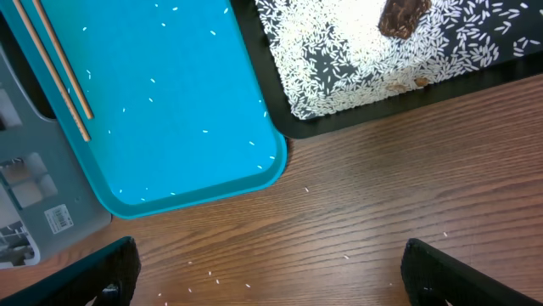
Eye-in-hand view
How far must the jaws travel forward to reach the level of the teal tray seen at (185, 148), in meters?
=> 0.24 meters
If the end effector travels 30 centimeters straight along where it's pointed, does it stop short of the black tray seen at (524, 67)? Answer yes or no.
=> no
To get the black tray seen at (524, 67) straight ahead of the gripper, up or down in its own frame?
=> up
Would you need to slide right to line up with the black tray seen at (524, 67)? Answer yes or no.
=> yes
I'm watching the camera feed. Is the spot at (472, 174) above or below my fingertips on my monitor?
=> above
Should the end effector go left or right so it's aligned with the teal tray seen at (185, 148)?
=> left
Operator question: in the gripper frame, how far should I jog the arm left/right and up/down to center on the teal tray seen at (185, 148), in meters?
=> 0.11 meters to the left, 0.07 meters down
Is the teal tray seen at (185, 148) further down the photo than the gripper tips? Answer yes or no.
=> no
